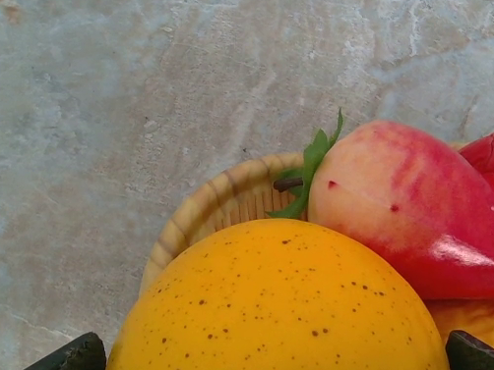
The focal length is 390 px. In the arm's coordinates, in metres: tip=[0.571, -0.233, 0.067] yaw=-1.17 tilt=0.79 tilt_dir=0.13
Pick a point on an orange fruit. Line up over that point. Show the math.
Orange fruit: at (278, 337)
Where the gripper would land: (272, 353)
Offset right in the picture ≈ -0.007 m
Offset up in the picture ≈ 0.005 m
Picture right, in the arm's axes = (cos(yaw), sin(yaw)) = (cos(-1.17), sin(-1.17)) = (0.390, -0.921)
Picture up, in the arm's axes = (-sin(yaw), cos(yaw)) = (0.921, 0.390)
Move = offset right × picture right + offset up × picture up = -0.007 × (0.390, -0.921) + 0.005 × (0.921, 0.390) = (0.002, 0.008) m
New position = tip + move = (0.571, -0.233) + (0.002, 0.008) = (0.573, -0.225) m
Distance to move = √(0.002² + 0.008²) = 0.008 m
Lined up already (within 0.02 m)? 0.008 < 0.02, so yes
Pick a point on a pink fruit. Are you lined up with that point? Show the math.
Pink fruit: at (416, 219)
Where the gripper would land: (272, 353)
Offset right in the picture ≈ 0.033 m
Offset up in the picture ≈ 0.032 m
Picture right, in the arm's axes = (cos(yaw), sin(yaw)) = (cos(-1.17), sin(-1.17)) = (0.390, -0.921)
Picture up, in the arm's axes = (-sin(yaw), cos(yaw)) = (0.921, 0.390)
Move = offset right × picture right + offset up × picture up = 0.033 × (0.390, -0.921) + 0.032 × (0.921, 0.390) = (0.042, -0.018) m
New position = tip + move = (0.571, -0.233) + (0.042, -0.018) = (0.613, -0.251) m
Distance to move = √(0.042² + (-0.018)²) = 0.046 m
Lined up (within 0.02 m)? 0.046 ≥ 0.02, so no
